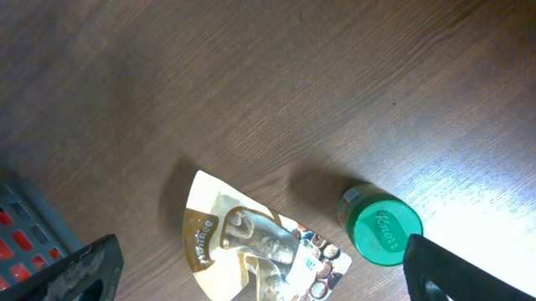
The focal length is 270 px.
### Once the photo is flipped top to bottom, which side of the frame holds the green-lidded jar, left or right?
right

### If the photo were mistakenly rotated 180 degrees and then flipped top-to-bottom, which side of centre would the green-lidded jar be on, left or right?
left

